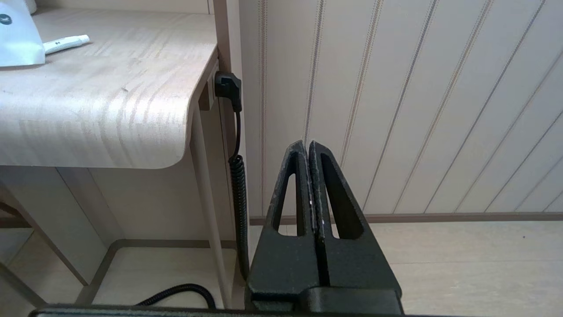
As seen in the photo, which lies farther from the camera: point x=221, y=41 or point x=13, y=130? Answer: point x=221, y=41
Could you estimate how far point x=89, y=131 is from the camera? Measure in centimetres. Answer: 24.8
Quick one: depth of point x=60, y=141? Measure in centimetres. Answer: 24.8
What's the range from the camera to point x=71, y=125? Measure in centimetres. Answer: 24.8
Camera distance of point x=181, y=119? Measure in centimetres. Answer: 25.5
